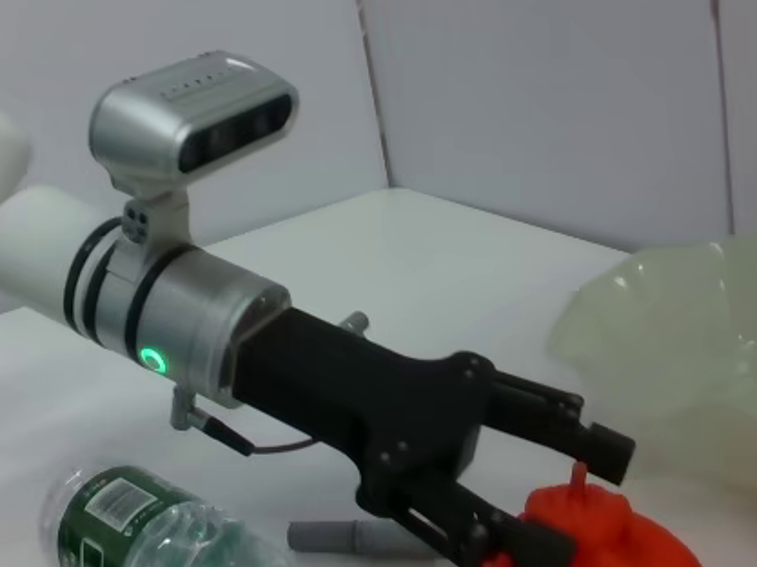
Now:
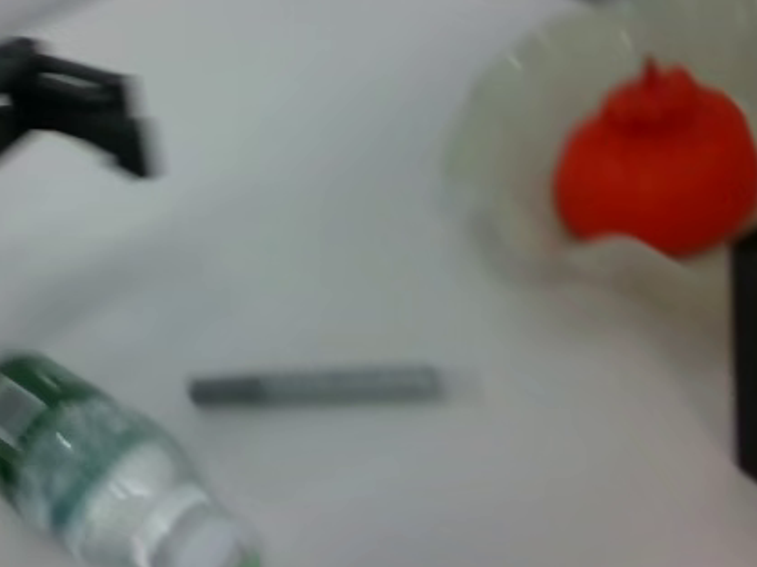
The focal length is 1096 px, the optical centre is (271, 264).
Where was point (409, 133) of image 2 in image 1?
[509, 356]
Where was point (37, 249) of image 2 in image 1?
[145, 426]
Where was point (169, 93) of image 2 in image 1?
hidden
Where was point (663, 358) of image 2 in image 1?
out of view
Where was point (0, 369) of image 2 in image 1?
[117, 477]
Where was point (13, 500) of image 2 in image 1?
out of view
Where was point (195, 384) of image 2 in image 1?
[293, 529]
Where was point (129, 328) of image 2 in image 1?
[229, 489]
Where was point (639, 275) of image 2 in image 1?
[741, 455]
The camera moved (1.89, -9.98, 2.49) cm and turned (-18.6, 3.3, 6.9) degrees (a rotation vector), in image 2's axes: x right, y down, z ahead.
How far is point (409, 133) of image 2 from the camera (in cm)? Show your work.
Match in image 1: (509, 356)
Lens distortion: small
Corrected for the turn = (509, 356) rotated by (18.6, -3.3, -6.9) degrees = (437, -30)
Parallax in y = -30 - 133 = -163 px
Pixels from centre = -30 - 264 = -294 px
Depth = (focal length * move down - pixels from centre * move ahead) / parallax = (1096 * (-9.98) - (-294) * 2.49) / (-163) = (-10938.08 - (-732.06)) / (-163) = -10206.02 / (-163) = 62.6 cm
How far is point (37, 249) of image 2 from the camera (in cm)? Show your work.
Match in image 1: (145, 426)
Lens distortion: small
Corrected for the turn = (145, 426) rotated by (18.6, -3.3, -6.9) degrees = (79, 86)
Parallax in y = 86 - 249 = -163 px
Pixels from centre = 86 - 264 = -178 px
Depth = (focal length * move down - pixels from centre * move ahead) / parallax = (1096 * (-9.98) - (-178) * 2.49) / (-163) = (-10938.08 - (-443.22)) / (-163) = -10494.86 / (-163) = 64.4 cm
